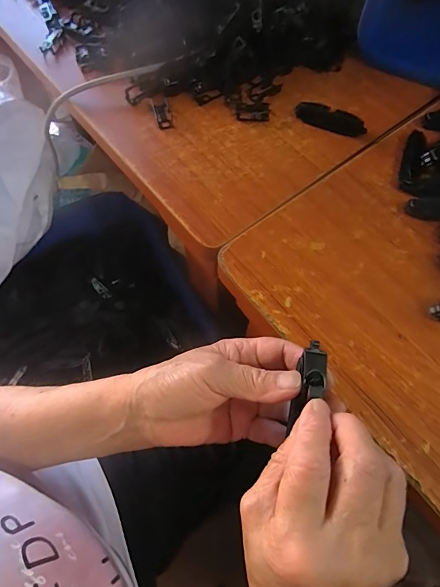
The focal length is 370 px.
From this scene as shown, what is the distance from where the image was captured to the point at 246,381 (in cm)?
25.5

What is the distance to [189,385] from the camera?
0.25m

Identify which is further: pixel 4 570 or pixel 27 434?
pixel 27 434

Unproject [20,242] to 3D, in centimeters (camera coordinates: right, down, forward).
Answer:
(-35.0, -8.9, 64.9)

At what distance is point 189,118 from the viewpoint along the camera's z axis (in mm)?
440

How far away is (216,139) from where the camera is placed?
1.397 ft

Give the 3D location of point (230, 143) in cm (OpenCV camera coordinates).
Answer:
(1.2, -17.1, 42.2)

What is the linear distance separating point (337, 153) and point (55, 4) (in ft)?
1.50

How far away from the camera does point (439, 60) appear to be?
0.44m

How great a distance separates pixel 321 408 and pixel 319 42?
18.38 inches

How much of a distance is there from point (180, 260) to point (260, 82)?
0.44 meters

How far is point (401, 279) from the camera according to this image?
35.1 cm

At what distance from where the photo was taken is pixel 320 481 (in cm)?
18.8

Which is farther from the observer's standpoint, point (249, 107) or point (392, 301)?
point (249, 107)

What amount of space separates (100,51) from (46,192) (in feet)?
0.88

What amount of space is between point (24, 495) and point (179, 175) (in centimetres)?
31.8

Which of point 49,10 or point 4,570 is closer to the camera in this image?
point 4,570

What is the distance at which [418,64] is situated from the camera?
45.3 centimetres

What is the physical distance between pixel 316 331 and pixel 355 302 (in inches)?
1.86

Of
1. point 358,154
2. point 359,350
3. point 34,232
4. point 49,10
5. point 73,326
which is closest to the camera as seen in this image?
point 359,350

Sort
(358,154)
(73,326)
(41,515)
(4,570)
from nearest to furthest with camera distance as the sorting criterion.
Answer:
(4,570)
(41,515)
(358,154)
(73,326)

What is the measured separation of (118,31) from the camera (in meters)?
0.46

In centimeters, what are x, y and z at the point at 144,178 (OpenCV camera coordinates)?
(-8.1, -12.4, 39.8)
